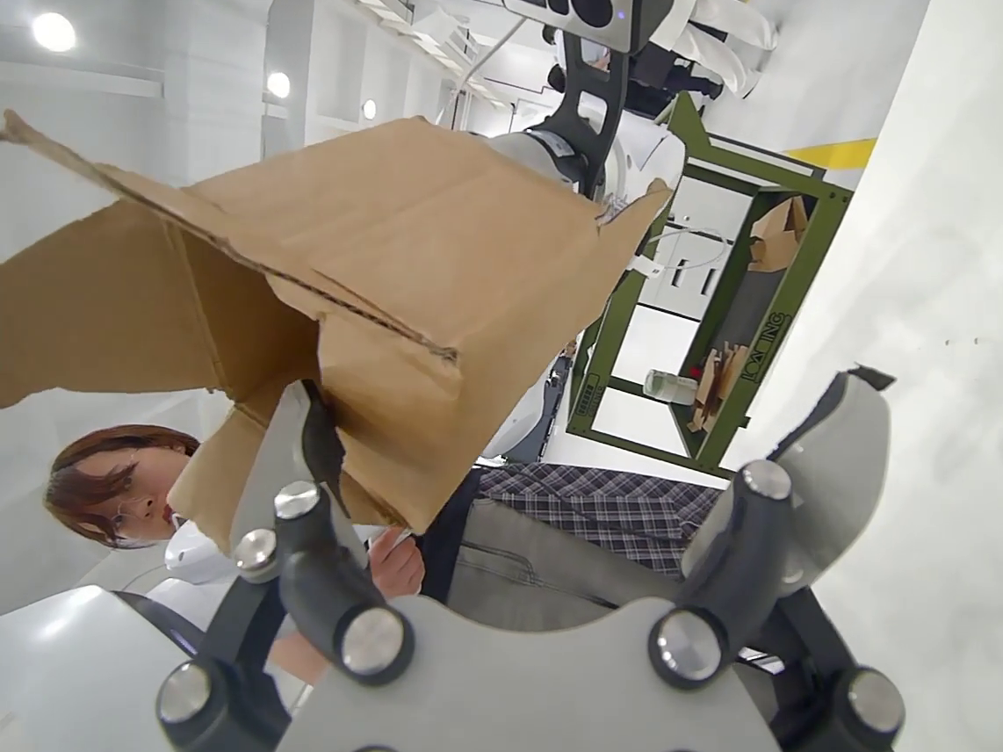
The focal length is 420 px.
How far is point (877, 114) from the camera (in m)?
1.180
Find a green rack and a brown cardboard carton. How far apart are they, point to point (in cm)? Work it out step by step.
Green rack: at (735, 162), depth ≈ 68.9 cm
Brown cardboard carton: at (778, 234), depth ≈ 86.5 cm
Difference in the image plane ≈ 18.4 cm
Depth difference = 86.5 − 68.9 = 17.6 cm
Straight-line distance = √(difference in the image plane² + depth difference²) = √(18.4² + 17.6²) = 25.5 cm
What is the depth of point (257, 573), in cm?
6.9
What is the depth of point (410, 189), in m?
0.118
